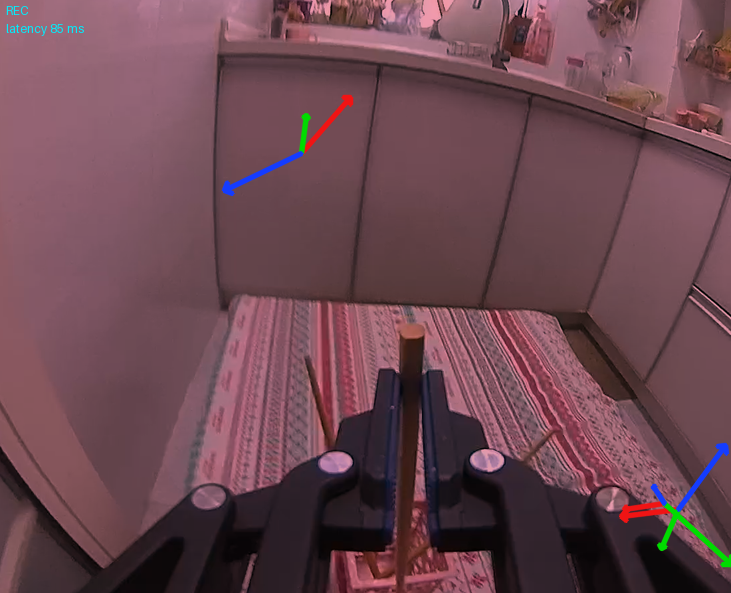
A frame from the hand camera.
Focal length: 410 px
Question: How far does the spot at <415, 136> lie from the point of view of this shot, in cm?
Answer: 98.9

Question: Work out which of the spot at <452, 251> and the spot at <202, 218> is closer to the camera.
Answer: spot at <202, 218>

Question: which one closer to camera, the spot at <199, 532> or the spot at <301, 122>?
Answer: spot at <199, 532>

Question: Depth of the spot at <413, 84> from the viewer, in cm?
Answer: 91.8

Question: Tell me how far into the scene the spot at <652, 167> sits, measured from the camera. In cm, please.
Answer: 100.2

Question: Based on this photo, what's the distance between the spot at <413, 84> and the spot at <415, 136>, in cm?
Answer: 13.9

